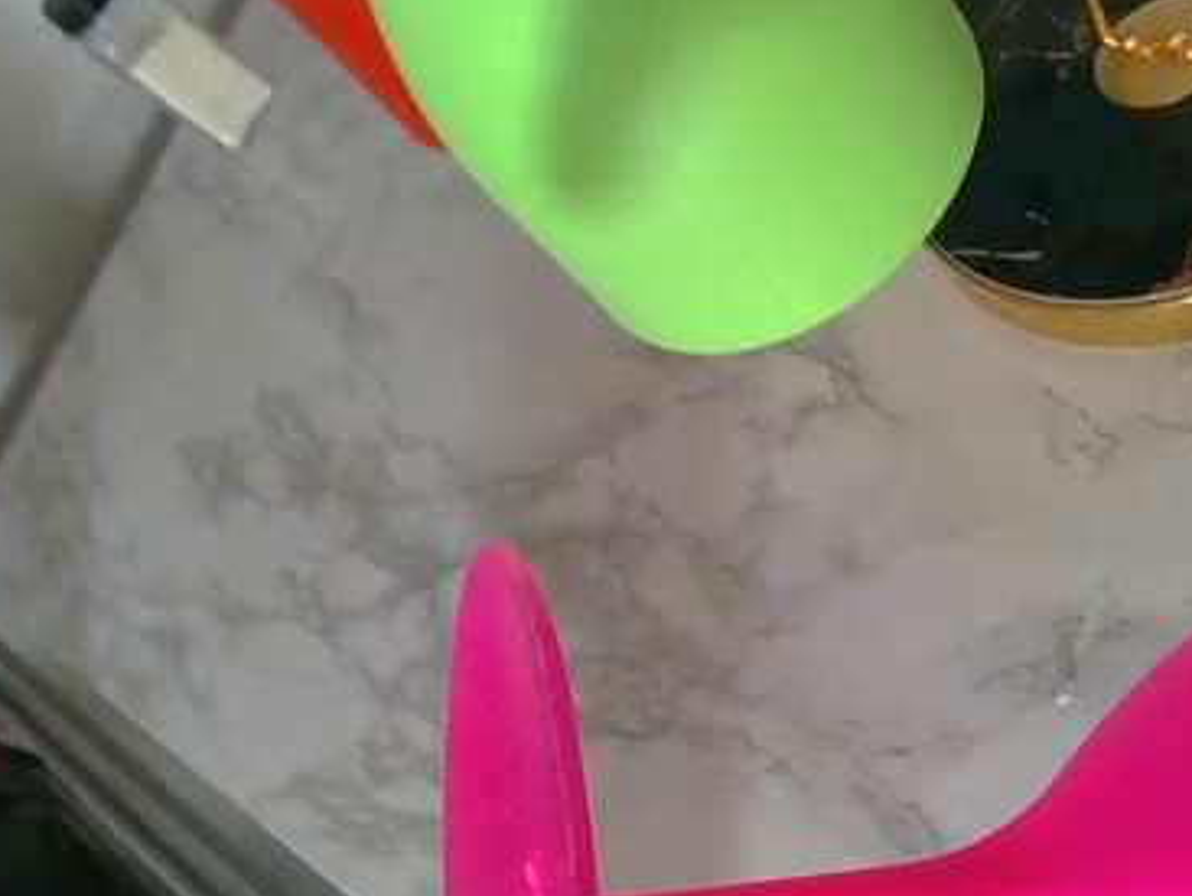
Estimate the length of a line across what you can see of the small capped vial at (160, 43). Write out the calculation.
True span ≈ 4.1 cm
Endpoints: (132, 80), (184, 13)
Apparent span = √((184 - 132)² + (80 - 13)²) = 85 px
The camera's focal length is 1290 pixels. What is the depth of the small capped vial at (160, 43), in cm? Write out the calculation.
Depth = focal length · true span / apparent span = 1290 · 4.1 / 85 = 62.2 cm
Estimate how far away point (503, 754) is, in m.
0.130
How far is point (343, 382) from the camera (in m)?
0.536
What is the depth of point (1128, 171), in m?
0.329
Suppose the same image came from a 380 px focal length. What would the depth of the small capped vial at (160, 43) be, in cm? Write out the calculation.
Depth = focal length · true span / apparent span = 380 · 4.1 / 85 = 18.3 cm
